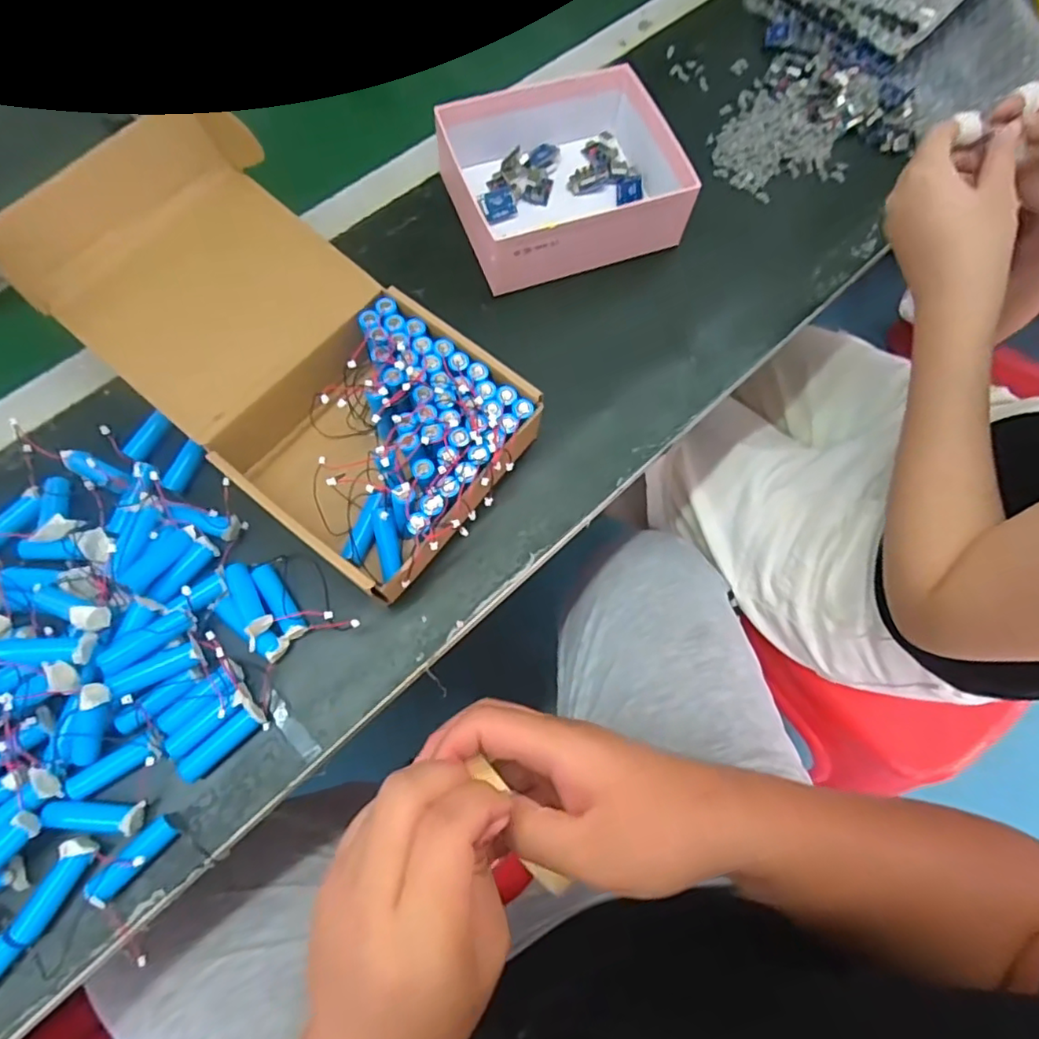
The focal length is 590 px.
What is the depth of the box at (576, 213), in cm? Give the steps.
Edges: (454, 208), (681, 144)
Real size ≈ 18.8 cm
Size in pixels = √((681 - 454)² + (208 - 144)²) = 236 px
Depth = focal length · real size / size in pixels = 590 · 18.8 / 236 = 47.0 cm
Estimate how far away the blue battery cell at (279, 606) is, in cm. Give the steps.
Edges: (258, 565), (299, 636)
Real size ≈ 5.2 cm
Size in pixels = √((299 - 258)² + (636 - 565)²) = 82 px
Depth = focal length · real size / size in pixels = 590 · 5.2 / 82 = 37.4 cm
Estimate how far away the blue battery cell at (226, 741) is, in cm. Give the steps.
Edges: (182, 779), (259, 709)
Real size ≈ 6.1 cm
Size in pixels = √((259 - 182)² + (779 - 709)²) = 104 px
Depth = focal length · real size / size in pixels = 590 · 6.1 / 104 = 34.6 cm
